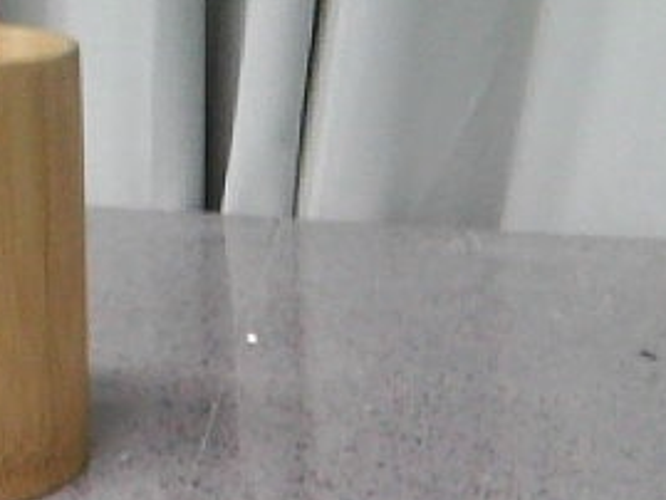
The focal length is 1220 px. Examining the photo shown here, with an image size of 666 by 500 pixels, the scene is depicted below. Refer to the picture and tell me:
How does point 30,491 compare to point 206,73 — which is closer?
point 30,491

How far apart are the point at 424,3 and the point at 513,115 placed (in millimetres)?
89

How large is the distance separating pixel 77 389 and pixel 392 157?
1.172 ft

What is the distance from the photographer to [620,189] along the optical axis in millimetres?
704

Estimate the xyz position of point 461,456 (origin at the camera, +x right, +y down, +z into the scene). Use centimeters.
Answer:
(4.2, 6.8, 40.1)

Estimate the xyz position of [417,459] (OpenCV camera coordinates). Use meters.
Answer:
(0.028, 0.068, 0.397)

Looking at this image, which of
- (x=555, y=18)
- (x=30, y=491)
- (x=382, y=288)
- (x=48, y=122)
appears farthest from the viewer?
(x=555, y=18)

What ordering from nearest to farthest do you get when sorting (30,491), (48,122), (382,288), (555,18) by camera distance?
1. (48,122)
2. (30,491)
3. (382,288)
4. (555,18)

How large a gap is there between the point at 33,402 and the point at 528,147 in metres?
0.437

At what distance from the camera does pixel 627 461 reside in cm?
40.6

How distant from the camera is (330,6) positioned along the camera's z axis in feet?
2.189

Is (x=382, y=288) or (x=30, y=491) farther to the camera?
(x=382, y=288)

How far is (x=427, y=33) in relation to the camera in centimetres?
67.4

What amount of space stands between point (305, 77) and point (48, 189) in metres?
0.367

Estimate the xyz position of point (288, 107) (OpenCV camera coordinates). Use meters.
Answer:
(-0.025, -0.078, 0.678)

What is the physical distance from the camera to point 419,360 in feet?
1.592

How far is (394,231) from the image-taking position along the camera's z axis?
26.43 inches

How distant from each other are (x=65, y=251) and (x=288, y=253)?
281 mm

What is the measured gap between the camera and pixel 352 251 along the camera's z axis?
629 millimetres

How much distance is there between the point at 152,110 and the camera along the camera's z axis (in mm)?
677

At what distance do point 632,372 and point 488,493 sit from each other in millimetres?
133

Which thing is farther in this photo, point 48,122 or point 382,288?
point 382,288

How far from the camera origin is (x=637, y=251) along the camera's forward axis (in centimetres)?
66.1
